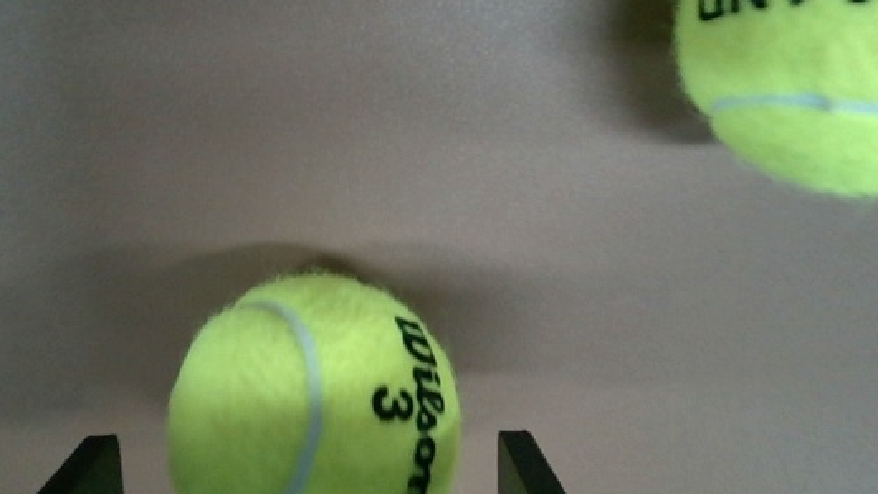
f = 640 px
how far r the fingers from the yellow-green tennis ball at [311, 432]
That's about 0.048 m.
